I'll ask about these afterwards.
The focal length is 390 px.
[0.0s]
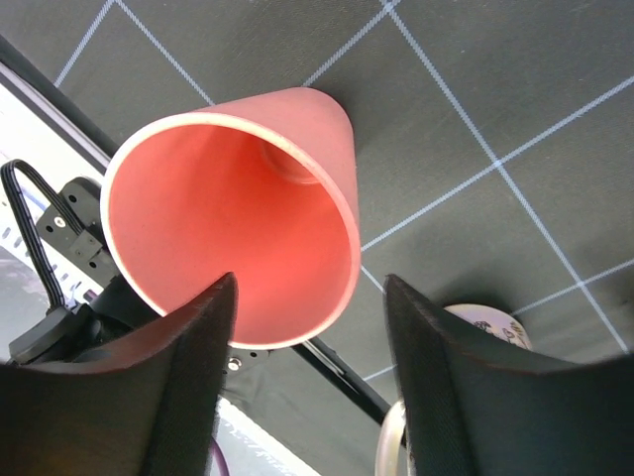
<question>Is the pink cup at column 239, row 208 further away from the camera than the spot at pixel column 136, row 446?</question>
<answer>Yes</answer>
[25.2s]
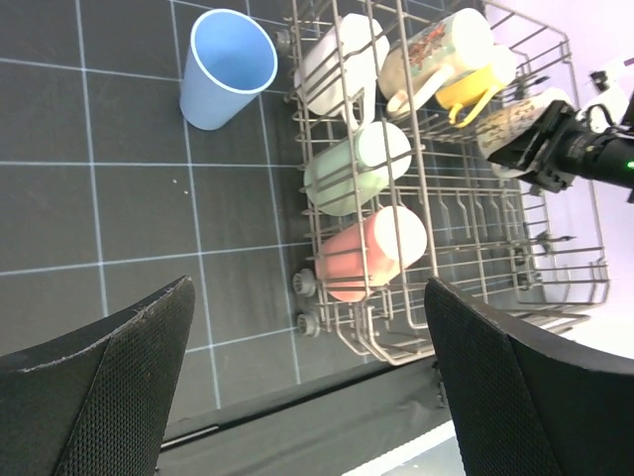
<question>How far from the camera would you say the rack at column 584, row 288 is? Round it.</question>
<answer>69 cm</answer>
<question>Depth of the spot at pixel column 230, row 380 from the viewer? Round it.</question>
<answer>45 cm</answer>
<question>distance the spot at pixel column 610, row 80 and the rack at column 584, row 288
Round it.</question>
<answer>36 cm</answer>
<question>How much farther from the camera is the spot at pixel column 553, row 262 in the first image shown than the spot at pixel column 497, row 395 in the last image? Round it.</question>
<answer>15 cm</answer>
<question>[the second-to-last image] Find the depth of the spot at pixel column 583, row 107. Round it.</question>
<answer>20 cm</answer>
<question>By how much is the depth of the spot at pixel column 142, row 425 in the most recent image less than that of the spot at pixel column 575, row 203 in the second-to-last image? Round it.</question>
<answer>12 cm</answer>
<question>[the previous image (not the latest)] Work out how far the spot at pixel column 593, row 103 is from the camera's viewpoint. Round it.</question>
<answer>20 cm</answer>
